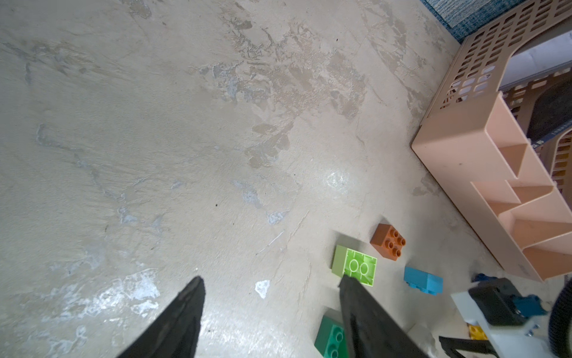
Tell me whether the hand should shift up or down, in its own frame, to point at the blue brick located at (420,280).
down
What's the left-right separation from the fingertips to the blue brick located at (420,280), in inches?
7.4 to the right
